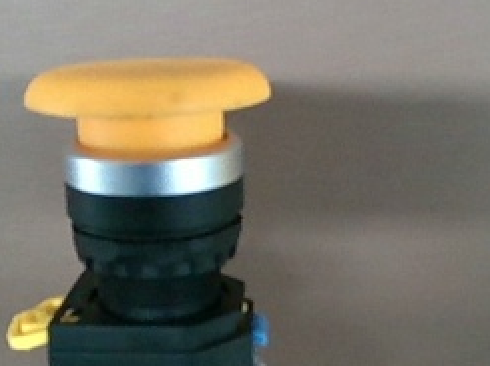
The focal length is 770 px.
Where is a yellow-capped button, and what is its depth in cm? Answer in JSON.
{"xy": [152, 110], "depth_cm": 11.0}
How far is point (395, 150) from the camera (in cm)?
18.4
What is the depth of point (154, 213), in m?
0.113
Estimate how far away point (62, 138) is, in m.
0.182
